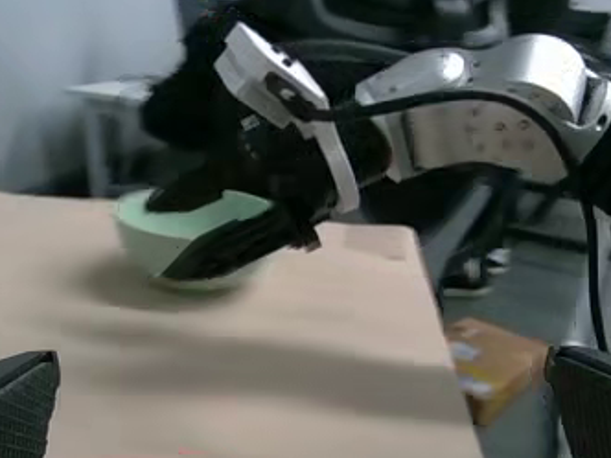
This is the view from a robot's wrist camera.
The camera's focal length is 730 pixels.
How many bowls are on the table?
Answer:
There is one bowl on the table.
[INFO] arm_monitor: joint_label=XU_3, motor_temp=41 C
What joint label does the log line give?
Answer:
XU_3
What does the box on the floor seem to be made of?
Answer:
Cardboard.
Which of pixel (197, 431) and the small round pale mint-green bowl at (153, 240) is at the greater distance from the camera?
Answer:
The small round pale mint-green bowl at (153, 240), I'd say.
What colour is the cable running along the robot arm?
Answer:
The cable is black.
